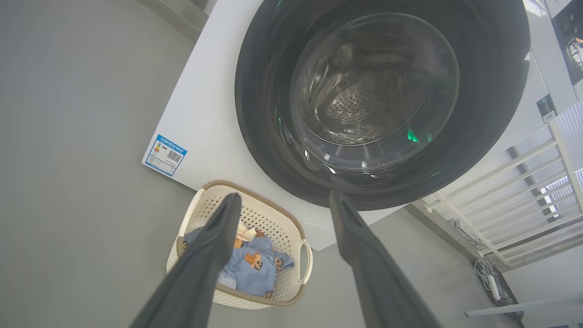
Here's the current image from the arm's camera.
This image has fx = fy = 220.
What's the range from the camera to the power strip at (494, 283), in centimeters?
187.8cm

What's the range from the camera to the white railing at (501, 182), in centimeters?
155.3cm

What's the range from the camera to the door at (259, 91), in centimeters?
37.3cm

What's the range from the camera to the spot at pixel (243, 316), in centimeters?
48.6cm

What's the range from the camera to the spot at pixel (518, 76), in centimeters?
32.9cm

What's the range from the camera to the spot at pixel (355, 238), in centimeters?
8.3cm

